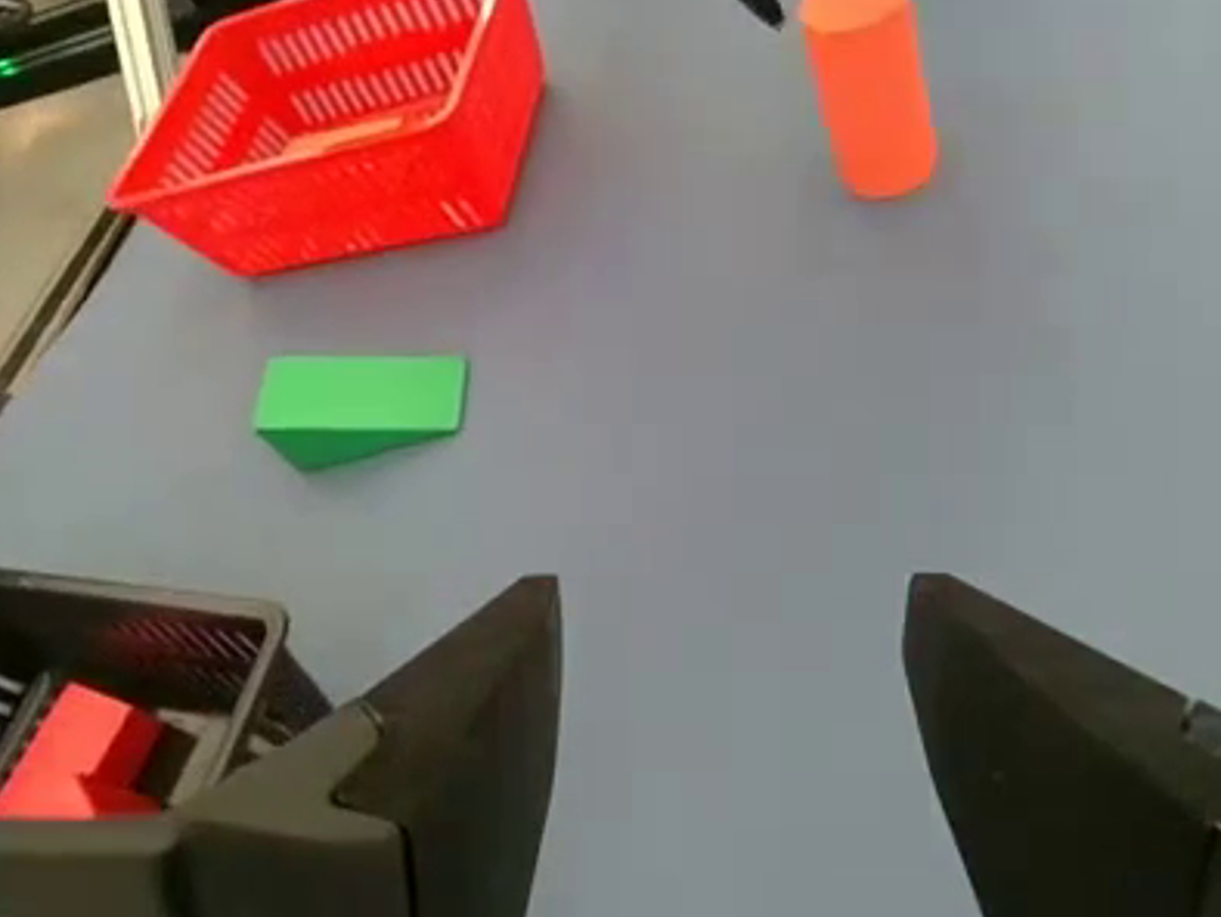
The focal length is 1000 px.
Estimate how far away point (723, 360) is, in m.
0.284
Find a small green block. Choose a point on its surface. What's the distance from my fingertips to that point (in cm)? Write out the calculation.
Where the fingertips would meet: at (730, 612), depth ≈ 10.9 cm
Small green block: at (345, 407), depth ≈ 31.1 cm
Forward = object depth − fingertip depth = 31.1 − 10.9 = 20.2 cm
Right of the fingertips ≈ -10.0 cm
Down from the fingertips ≈ -2.9 cm
Straight-line distance = √(forward² + right² + down²) = √(20.2² + (-10.0)² + (-2.9)²) = 22.7 cm
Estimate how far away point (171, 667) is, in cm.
27.0
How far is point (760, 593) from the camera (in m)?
0.239
